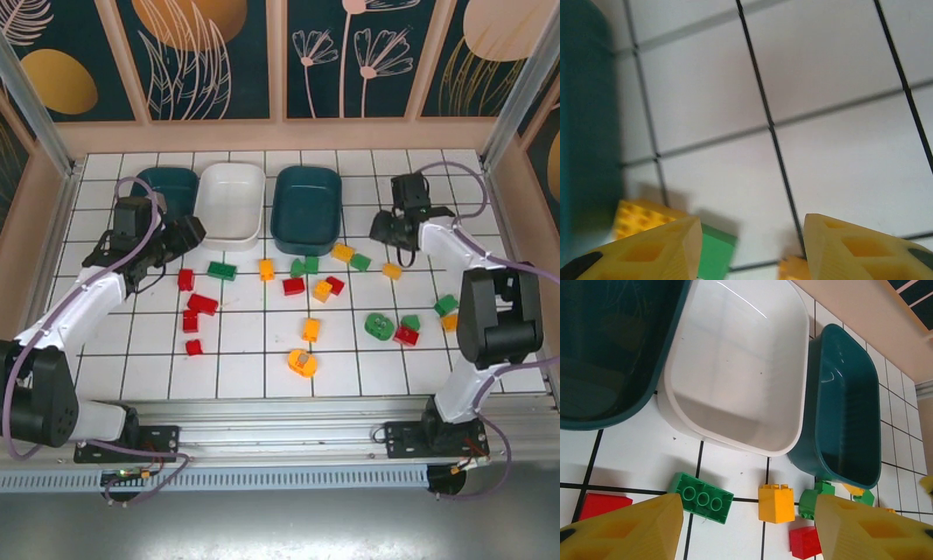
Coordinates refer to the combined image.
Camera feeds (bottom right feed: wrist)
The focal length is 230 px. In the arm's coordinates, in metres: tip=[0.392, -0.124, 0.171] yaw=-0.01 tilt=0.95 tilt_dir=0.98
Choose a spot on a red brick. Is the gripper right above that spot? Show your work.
Red brick: pixel (804, 541)
Spot straight below the gripper: (644, 495)
Error right in the image ≈ 0.197 m
Error up in the image ≈ -0.059 m
Image right, in the arm's axes = (cos(yaw), sin(yaw)) = (cos(-0.01), sin(-0.01)) = (1.000, -0.010)
Image up, in the arm's axes = (-sin(yaw), cos(yaw)) = (0.010, 1.000)
Move = error right × image right + error up × image up = 0.197 × (1.000, -0.010) + (-0.059) × (0.010, 1.000) = (0.196, -0.061) m
New position = tip + move = (0.392, -0.124) + (0.196, -0.061) = (0.588, -0.185) m
Length of the move = √(0.196² + (-0.061)²) = 0.205 m
Lined up (within 0.02 m)? 0.205 ≥ 0.02, so no
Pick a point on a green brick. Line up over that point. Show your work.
Green brick: pixel (701, 497)
Spot straight below the gripper: (644, 495)
Error right in the image ≈ 0.052 m
Error up in the image ≈ -0.002 m
Image right, in the arm's axes = (cos(yaw), sin(yaw)) = (cos(-0.01), sin(-0.01)) = (1.000, -0.010)
Image up, in the arm's axes = (-sin(yaw), cos(yaw)) = (0.010, 1.000)
Move = error right × image right + error up × image up = 0.052 × (1.000, -0.010) + (-0.002) × (0.010, 1.000) = (0.052, -0.003) m
New position = tip + move = (0.392, -0.124) + (0.052, -0.003) = (0.444, -0.127) m
Length of the move = √(0.052² + (-0.003)²) = 0.052 m
Already lined up (within 0.02 m)? 0.052 ≥ 0.02, so no
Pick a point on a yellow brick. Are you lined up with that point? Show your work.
Yellow brick: pixel (775, 502)
Spot straight below the gripper: (644, 495)
Error right in the image ≈ 0.139 m
Error up in the image ≈ -0.009 m
Image right, in the arm's axes = (cos(yaw), sin(yaw)) = (cos(-0.01), sin(-0.01)) = (1.000, -0.010)
Image up, in the arm's axes = (-sin(yaw), cos(yaw)) = (0.010, 1.000)
Move = error right × image right + error up × image up = 0.139 × (1.000, -0.010) + (-0.009) × (0.010, 1.000) = (0.139, -0.010) m
New position = tip + move = (0.392, -0.124) + (0.139, -0.010) = (0.531, -0.134) m
Length of the move = √(0.139² + (-0.010)²) = 0.139 m
Lined up (within 0.02 m)? 0.139 ≥ 0.02, so no
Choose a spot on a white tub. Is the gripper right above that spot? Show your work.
White tub: pixel (735, 367)
Spot straight below the gripper: (644, 495)
Error right in the image ≈ 0.093 m
Error up in the image ≈ 0.161 m
Image right, in the arm's axes = (cos(yaw), sin(yaw)) = (cos(-0.01), sin(-0.01)) = (1.000, -0.010)
Image up, in the arm's axes = (-sin(yaw), cos(yaw)) = (0.010, 1.000)
Move = error right × image right + error up × image up = 0.093 × (1.000, -0.010) + 0.161 × (0.010, 1.000) = (0.095, 0.160) m
New position = tip + move = (0.392, -0.124) + (0.095, 0.160) = (0.487, 0.036) m
Length of the move = √(0.095² + 0.160²) = 0.186 m
Lined up (within 0.02 m)? 0.186 ≥ 0.02, so no
